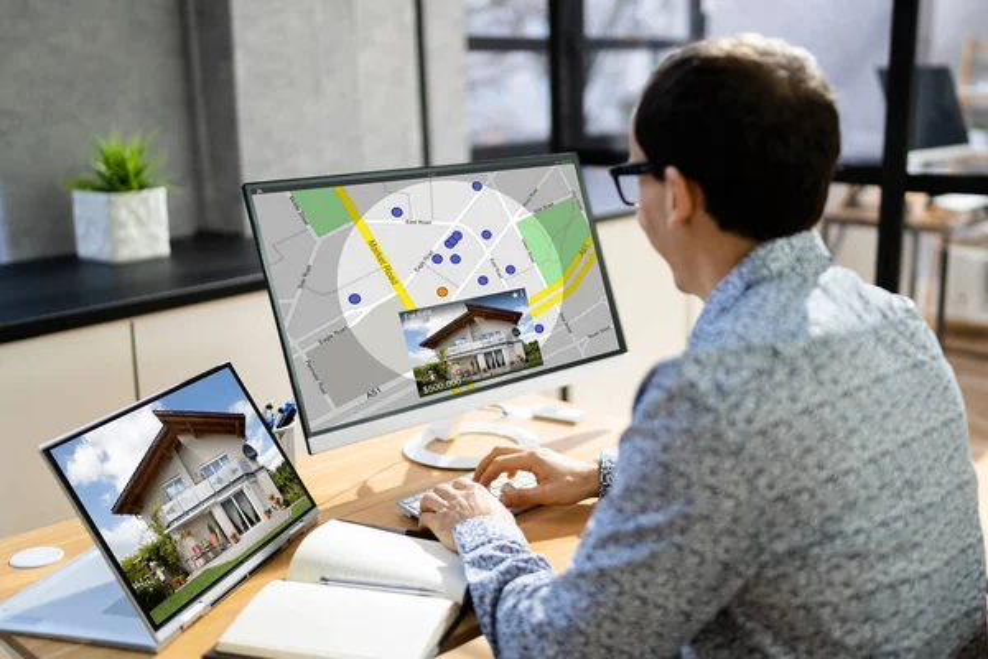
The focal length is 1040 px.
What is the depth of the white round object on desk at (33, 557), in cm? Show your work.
Endpoints: (8, 561), (64, 553)
Real size ~ 7.4 cm
Apparent size = sqrt((64 - 8)**2 + (561 - 553)**2) = 57 px
Depth = focal length * real size / apparent size = 1040 * 7.4 / 57 = 135.0 cm
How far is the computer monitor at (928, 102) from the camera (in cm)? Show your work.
Endpoints: (877, 68), (967, 142)
Real size ~ 27.4 cm
Apparent size = sqrt((967 - 877)**2 + (142 - 68)**2) = 117 px
Depth = focal length * real size / apparent size = 1040 * 27.4 / 117 = 243.6 cm
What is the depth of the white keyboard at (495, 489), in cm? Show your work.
Endpoints: (396, 501), (534, 485)
Real size ~ 20.2 cm
Apparent size = sqrt((534 - 396)**2 + (501 - 485)**2) = 139 px
Depth = focal length * real size / apparent size = 1040 * 20.2 / 139 = 151.1 cm
